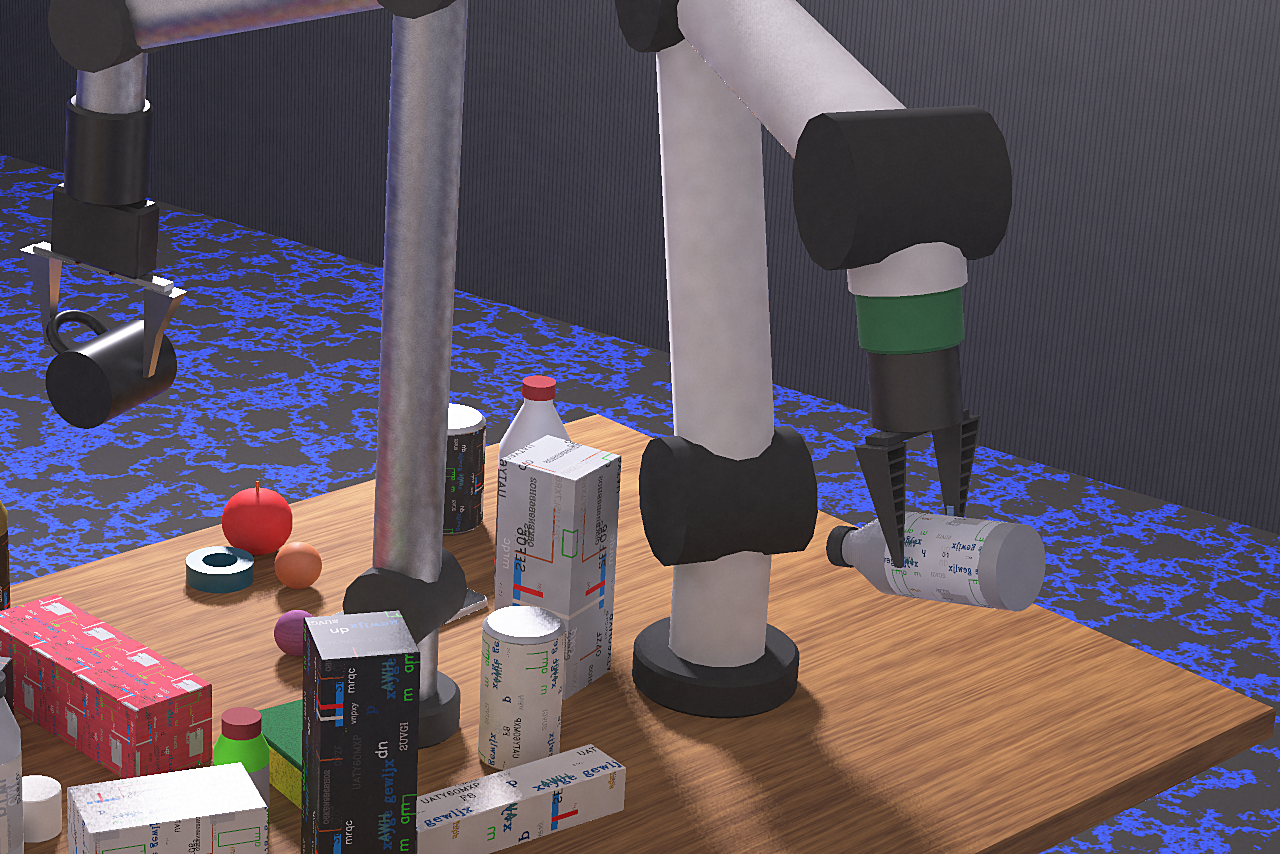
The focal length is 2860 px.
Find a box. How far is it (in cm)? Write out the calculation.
Location: (105, 690)
Edges: (71, 745), (132, 639)
Apparent size = √((132 - 71)² + (745 - 639)²) = 122 px
True size ≈ 9.7 cm
Depth = focal length · true size / apparent size = 2860 · 9.7 / 122 = 227.4 cm
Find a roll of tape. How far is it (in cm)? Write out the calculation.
Location: (219, 569)
Edges: (186, 569), (253, 569)
Apparent size = 253 - 186 = 67 px
True size ≈ 6.0 cm
Depth = focal length · true size / apparent size = 2860 · 6.0 / 67 = 256.1 cm
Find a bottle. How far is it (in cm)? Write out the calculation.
Location: (948, 560)
Edges: (930, 599), (940, 515)
Apparent size = √((940 - 930)² + (599 - 515)²) = 85 px
True size ≈ 5.9 cm
Depth = focal length · true size / apparent size = 2860 · 5.9 / 85 = 198.5 cm
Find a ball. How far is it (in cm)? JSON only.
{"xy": [291, 632], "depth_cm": 244.0}
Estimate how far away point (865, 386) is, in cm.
525.7
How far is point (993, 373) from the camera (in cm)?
508.3
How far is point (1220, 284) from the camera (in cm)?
477.0
